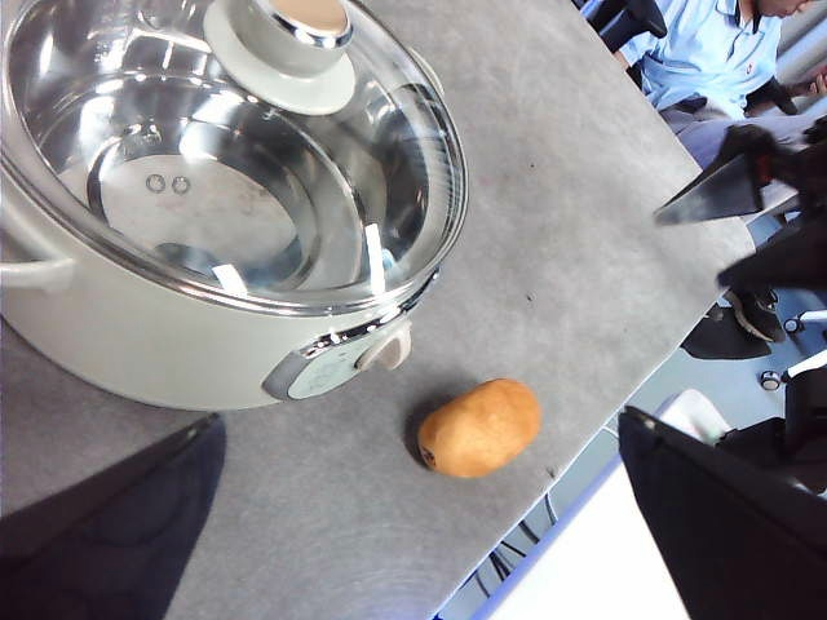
Spin the picture half a turn in its own plane. Which side of the lid is the potato on then, right or left?
left
If the box drawn around the lid is expanded until it covers the potato too, which vertical edge of the box stays where it was, the left or right one?
left
If a horizontal line sweeps up the photo from its bottom edge, which would it touch first, the lid or the potato?
the potato
If the picture loses rows of pixels from its bottom, does the potato outlast the lid?
no
